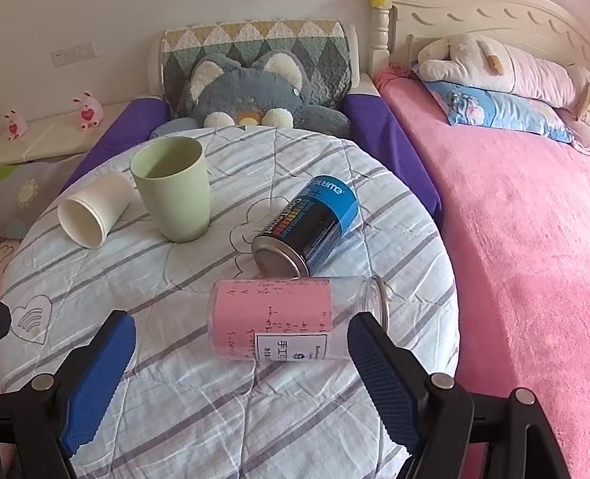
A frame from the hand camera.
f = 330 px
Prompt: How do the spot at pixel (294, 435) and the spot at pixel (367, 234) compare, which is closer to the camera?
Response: The spot at pixel (294, 435)

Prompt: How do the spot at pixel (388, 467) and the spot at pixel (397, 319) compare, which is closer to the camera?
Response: The spot at pixel (388, 467)

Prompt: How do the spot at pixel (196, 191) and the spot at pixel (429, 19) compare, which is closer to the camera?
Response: The spot at pixel (196, 191)

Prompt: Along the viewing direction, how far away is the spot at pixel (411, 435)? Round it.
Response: ~0.07 m

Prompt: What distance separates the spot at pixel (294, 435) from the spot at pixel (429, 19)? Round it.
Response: ~1.37 m

